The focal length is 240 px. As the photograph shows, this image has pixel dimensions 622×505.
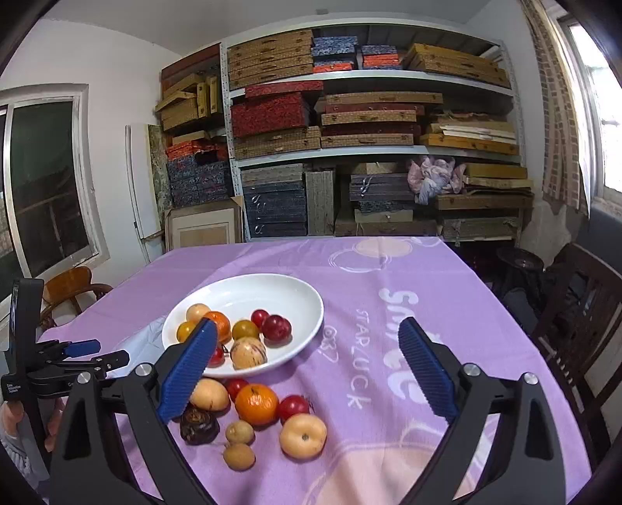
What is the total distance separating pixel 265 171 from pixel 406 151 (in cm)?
85.8

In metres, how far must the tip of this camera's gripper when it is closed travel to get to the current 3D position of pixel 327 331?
0.22

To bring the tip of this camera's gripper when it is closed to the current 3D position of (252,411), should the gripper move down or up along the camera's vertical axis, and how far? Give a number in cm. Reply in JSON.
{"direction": "down", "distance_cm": 11.6}

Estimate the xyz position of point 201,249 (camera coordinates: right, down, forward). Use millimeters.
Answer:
(-375, -24, 796)

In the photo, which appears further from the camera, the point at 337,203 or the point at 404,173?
the point at 337,203

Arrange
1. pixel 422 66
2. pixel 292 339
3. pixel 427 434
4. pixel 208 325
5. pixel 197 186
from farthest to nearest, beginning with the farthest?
pixel 197 186
pixel 422 66
pixel 292 339
pixel 427 434
pixel 208 325

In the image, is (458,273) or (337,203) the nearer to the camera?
(458,273)

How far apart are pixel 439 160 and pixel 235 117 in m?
1.21

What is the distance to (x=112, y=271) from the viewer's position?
3.757ft

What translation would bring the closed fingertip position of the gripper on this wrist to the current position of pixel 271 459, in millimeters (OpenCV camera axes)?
(-35, 158, 35)

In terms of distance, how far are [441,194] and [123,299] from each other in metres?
1.45

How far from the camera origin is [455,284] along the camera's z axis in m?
0.41

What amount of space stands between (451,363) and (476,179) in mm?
1410

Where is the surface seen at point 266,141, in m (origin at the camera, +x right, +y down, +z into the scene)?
(-0.237, -0.674, 1.283)

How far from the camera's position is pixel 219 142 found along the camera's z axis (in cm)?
185.7

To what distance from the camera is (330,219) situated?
1.46 meters

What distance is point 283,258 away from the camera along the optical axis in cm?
62.8

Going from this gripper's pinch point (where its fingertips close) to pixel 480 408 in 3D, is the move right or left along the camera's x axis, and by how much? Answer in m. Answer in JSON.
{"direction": "right", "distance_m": 0.050}

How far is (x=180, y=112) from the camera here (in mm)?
1333

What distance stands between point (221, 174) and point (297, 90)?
0.77 m

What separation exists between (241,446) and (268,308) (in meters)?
0.26

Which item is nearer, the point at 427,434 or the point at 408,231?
the point at 427,434

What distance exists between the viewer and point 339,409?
8.55 inches

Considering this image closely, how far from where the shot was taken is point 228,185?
1511 millimetres

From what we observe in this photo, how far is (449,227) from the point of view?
118.6 centimetres

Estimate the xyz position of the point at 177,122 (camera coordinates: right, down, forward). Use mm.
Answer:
(-954, -985, 1367)

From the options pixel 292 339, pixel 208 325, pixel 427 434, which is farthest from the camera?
pixel 292 339
